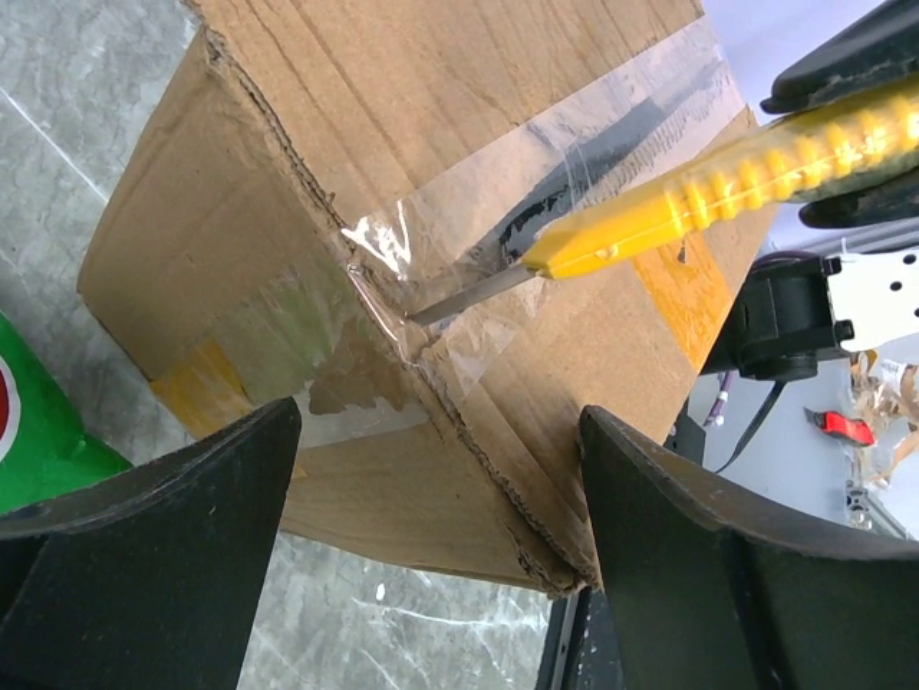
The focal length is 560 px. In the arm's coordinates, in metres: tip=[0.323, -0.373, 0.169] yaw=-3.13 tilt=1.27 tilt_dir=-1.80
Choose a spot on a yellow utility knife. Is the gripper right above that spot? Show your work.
Yellow utility knife: at (850, 144)
Spot straight below the gripper: (435, 415)
Offset right in the image ≈ -0.004 m
Offset up in the image ≈ 0.023 m
Image right, in the arm's axes = (cos(yaw), sin(yaw)) = (cos(-3.13), sin(-3.13)) = (-1.000, -0.012)
Image up, in the arm's axes = (-sin(yaw), cos(yaw)) = (0.012, -1.000)
Move = offset right * image right + offset up * image up = -0.004 * (-1.000, -0.012) + 0.023 * (0.012, -1.000) = (0.004, -0.023) m
Goal = tip + move = (0.323, -0.373) + (0.004, -0.023) = (0.327, -0.396) m
Length of the move = sqrt(0.004^2 + (-0.023)^2) = 0.023 m
Lined up (within 0.02 m)? 0.023 >= 0.02, so no
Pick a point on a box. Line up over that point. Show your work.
Box: at (342, 161)
Spot straight below the gripper: (435, 415)
Offset right in the image ≈ -0.046 m
Offset up in the image ≈ 0.042 m
Image right, in the arm's axes = (cos(yaw), sin(yaw)) = (cos(-3.13), sin(-3.13)) = (-1.000, -0.012)
Image up, in the arm's axes = (-sin(yaw), cos(yaw)) = (0.012, -1.000)
Move = offset right * image right + offset up * image up = -0.046 * (-1.000, -0.012) + 0.042 * (0.012, -1.000) = (0.047, -0.041) m
Goal = tip + move = (0.323, -0.373) + (0.047, -0.041) = (0.370, -0.414) m
Length of the move = sqrt(0.047^2 + (-0.041)^2) = 0.062 m
Already lined up (within 0.02 m)? 0.062 >= 0.02, so no
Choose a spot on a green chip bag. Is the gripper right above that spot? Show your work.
Green chip bag: at (49, 459)
Spot straight below the gripper: (435, 415)
Offset right in the image ≈ -0.079 m
Offset up in the image ≈ -0.011 m
Image right, in the arm's axes = (cos(yaw), sin(yaw)) = (cos(-3.13), sin(-3.13)) = (-1.000, -0.012)
Image up, in the arm's axes = (-sin(yaw), cos(yaw)) = (0.012, -1.000)
Move = offset right * image right + offset up * image up = -0.079 * (-1.000, -0.012) + (-0.011) * (0.012, -1.000) = (0.079, 0.012) m
Goal = tip + move = (0.323, -0.373) + (0.079, 0.012) = (0.402, -0.361) m
Length of the move = sqrt(0.079^2 + 0.012^2) = 0.080 m
Lined up (within 0.02 m)? 0.080 >= 0.02, so no
